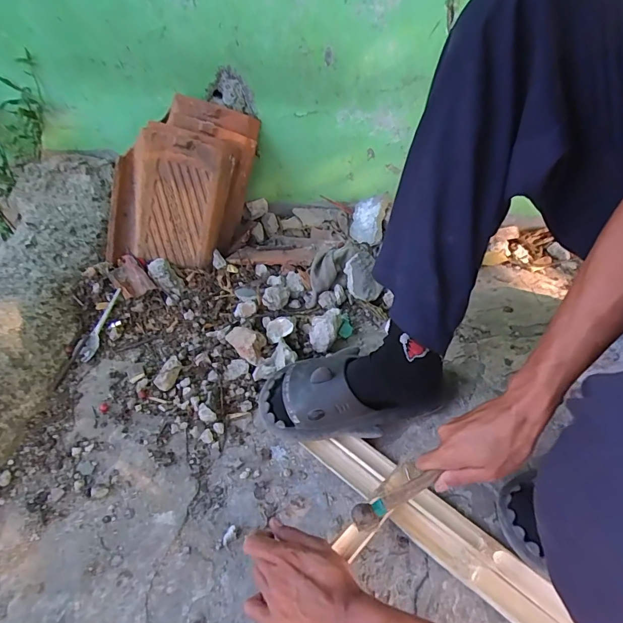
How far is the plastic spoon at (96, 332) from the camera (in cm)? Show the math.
Edge pixels: (120, 288), (83, 362)
True span parallel to the image plane ≈ 15.2 cm
Apparent span = √((120 − 83)² + (362 − 288)²) = 83 px
Focal length ≈ 390 px
Distance = focal length × true span ÷ apparent span = 390 × 15.2 ÷ 83 = 71.4 cm
